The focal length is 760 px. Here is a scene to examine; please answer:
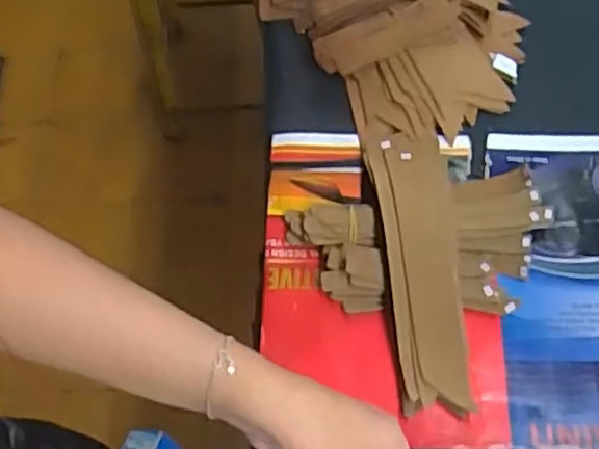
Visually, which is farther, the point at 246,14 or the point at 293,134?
the point at 246,14

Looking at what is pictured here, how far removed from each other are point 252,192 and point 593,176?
2.857ft

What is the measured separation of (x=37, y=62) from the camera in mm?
1780

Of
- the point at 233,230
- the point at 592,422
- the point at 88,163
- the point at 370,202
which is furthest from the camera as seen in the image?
the point at 88,163

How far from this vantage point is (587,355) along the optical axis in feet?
2.021

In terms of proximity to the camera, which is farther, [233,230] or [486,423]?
[233,230]

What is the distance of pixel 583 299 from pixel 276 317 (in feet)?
0.864

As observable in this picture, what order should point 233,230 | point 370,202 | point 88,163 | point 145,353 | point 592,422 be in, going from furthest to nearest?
point 88,163, point 233,230, point 370,202, point 592,422, point 145,353

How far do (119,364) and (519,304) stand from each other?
350 millimetres

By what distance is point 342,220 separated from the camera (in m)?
0.651

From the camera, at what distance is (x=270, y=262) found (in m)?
0.663

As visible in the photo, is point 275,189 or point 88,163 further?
point 88,163

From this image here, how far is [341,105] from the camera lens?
0.729 meters

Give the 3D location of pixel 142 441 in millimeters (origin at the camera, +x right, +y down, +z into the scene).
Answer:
(-91, 126, 445)

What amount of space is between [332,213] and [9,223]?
306mm

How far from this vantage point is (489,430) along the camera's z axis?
1.946 feet

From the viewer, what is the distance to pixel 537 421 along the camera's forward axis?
1.957 feet

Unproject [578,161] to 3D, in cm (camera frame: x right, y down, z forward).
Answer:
(25.9, -5.8, 69.1)

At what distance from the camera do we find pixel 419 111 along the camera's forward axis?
2.329ft

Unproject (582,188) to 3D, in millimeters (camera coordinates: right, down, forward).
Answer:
(257, -33, 677)

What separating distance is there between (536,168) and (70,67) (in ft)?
4.343

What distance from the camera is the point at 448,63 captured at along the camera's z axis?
28.34 inches

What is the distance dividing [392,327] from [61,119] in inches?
51.40
